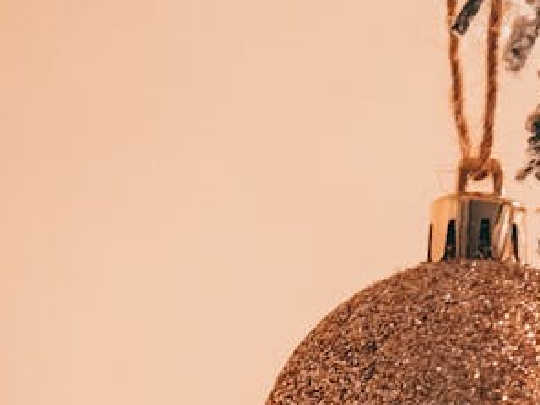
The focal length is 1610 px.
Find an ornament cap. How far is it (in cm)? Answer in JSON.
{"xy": [476, 228], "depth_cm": 23.2}
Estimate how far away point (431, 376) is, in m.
0.203
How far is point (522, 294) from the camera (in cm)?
21.1
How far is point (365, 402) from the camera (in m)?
0.205
